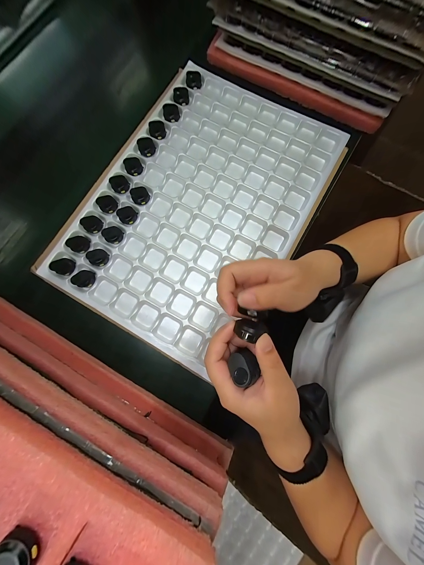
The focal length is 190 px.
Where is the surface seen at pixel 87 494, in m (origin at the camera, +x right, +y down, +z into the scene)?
(-0.091, 0.156, 0.143)

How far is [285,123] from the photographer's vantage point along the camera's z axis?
38.5cm

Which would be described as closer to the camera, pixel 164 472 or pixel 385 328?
pixel 164 472

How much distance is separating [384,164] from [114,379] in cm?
101.9

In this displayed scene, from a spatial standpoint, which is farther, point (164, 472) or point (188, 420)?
point (188, 420)

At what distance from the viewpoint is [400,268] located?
0.25 m

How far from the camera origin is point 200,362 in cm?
31.0

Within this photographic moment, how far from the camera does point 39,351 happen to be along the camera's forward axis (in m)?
0.24

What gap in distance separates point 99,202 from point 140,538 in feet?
1.35

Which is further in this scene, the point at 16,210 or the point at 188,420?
the point at 16,210

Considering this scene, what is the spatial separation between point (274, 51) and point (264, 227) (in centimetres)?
31.9

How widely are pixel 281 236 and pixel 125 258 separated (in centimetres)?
27.9

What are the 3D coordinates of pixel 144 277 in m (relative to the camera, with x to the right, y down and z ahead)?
(-0.120, -0.009, 0.345)

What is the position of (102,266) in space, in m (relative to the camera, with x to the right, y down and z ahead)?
(-0.191, -0.028, 0.341)

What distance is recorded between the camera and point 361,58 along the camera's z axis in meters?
0.30

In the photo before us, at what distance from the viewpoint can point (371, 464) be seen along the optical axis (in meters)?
0.18

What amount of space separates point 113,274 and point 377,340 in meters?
0.39

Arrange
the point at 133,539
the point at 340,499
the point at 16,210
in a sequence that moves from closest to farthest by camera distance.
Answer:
the point at 133,539 < the point at 340,499 < the point at 16,210

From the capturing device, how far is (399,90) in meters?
0.31

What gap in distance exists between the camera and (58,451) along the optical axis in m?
0.15

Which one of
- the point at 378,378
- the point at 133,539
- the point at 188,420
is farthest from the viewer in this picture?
the point at 188,420

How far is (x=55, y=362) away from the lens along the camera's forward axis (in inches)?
9.55

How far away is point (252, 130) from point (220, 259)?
0.27 meters
